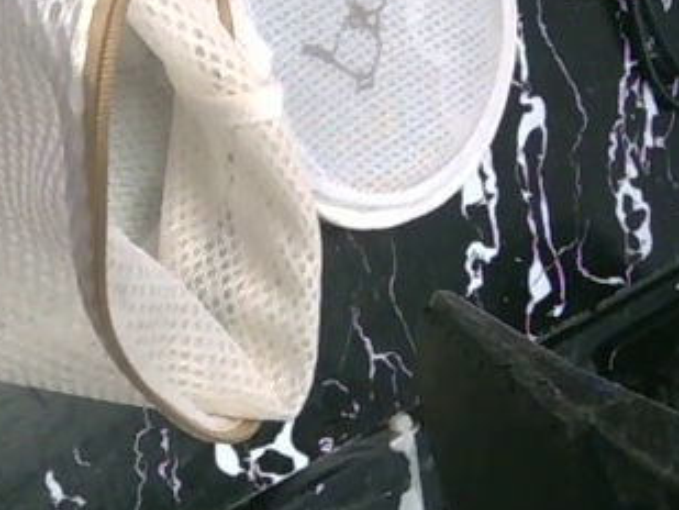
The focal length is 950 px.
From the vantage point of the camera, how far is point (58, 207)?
0.186m

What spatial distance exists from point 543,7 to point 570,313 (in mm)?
144

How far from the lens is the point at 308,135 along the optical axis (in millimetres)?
358

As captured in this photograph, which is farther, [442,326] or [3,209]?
[3,209]

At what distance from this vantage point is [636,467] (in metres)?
0.084

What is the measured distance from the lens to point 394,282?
400 millimetres

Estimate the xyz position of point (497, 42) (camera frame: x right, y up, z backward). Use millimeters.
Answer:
(66, 91, -417)

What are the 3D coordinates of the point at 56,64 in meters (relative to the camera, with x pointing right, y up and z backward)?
(-0.050, 0.034, -0.162)

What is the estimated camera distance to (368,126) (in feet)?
1.246

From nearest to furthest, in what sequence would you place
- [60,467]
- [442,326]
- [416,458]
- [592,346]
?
[442,326]
[60,467]
[416,458]
[592,346]

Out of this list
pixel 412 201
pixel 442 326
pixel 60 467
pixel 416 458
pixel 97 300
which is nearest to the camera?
pixel 442 326

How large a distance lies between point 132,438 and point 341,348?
9.6 cm

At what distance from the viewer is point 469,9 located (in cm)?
40.8

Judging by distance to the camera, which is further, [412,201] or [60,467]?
[412,201]

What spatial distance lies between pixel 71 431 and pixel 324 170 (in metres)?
0.134

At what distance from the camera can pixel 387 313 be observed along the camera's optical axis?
399 millimetres

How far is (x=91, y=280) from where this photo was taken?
184 millimetres

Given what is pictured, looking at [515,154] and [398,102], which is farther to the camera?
[515,154]

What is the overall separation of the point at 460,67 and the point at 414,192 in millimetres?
60

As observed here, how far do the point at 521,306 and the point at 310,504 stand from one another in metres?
0.138

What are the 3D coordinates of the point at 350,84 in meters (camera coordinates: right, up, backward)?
(0.003, 0.067, -0.372)

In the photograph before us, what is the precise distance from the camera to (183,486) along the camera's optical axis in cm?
34.3

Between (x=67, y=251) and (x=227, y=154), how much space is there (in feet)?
0.285
